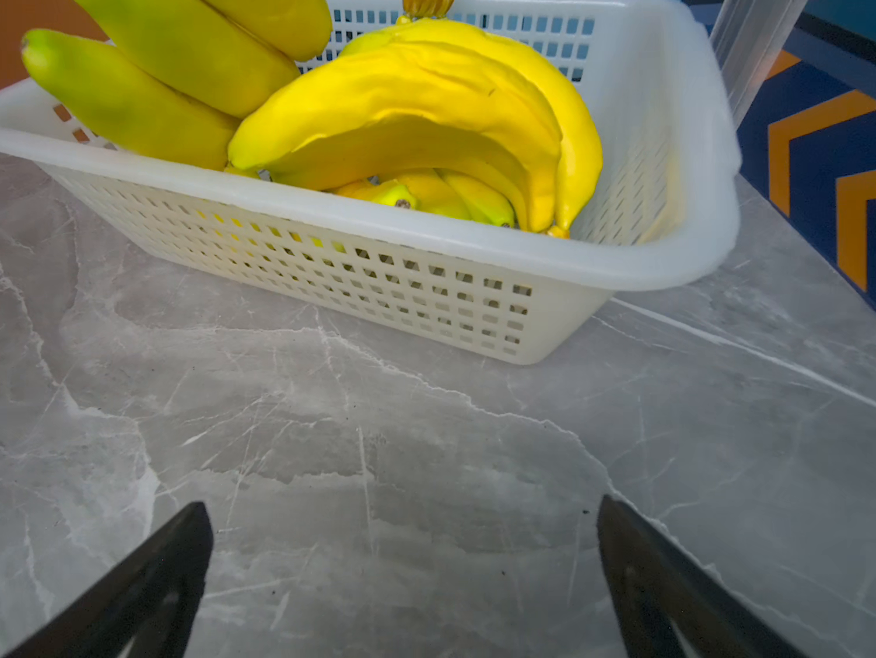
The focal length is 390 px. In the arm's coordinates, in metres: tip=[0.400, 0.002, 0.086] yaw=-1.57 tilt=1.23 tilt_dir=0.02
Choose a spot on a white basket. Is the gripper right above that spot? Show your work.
White basket: at (497, 291)
Going straight down, the gripper lands at: (420, 589)
Gap right in the image ≈ 0.033 m
Gap up in the image ≈ 0.076 m
Image right, in the arm's axes = (cos(yaw), sin(yaw)) = (cos(-1.57), sin(-1.57)) = (0.001, -1.000)
Image up, in the arm's axes = (-sin(yaw), cos(yaw)) = (1.000, 0.001)
Move = gap right × image right + gap up × image up = 0.033 × (0.001, -1.000) + 0.076 × (1.000, 0.001) = (0.076, -0.033) m
New position = tip + move = (0.400, 0.002) + (0.076, -0.033) = (0.476, -0.031) m
Distance to move = √(0.076² + (-0.033)²) = 0.083 m
Lined up (within 0.02 m)? 0.083 ≥ 0.02, so no
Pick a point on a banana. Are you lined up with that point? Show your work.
Banana: at (120, 101)
Going straight down, the gripper lands at: (420, 589)
Gap right in the image ≈ -0.105 m
Gap up in the image ≈ 0.122 m
Image right, in the arm's axes = (cos(yaw), sin(yaw)) = (cos(-1.57), sin(-1.57)) = (0.001, -1.000)
Image up, in the arm's axes = (-sin(yaw), cos(yaw)) = (1.000, 0.001)
Move = gap right × image right + gap up × image up = -0.105 × (0.001, -1.000) + 0.122 × (1.000, 0.001) = (0.122, 0.105) m
New position = tip + move = (0.400, 0.002) + (0.122, 0.105) = (0.522, 0.107) m
Distance to move = √(0.122² + 0.105²) = 0.161 m
Lined up (within 0.02 m)? 0.161 ≥ 0.02, so no
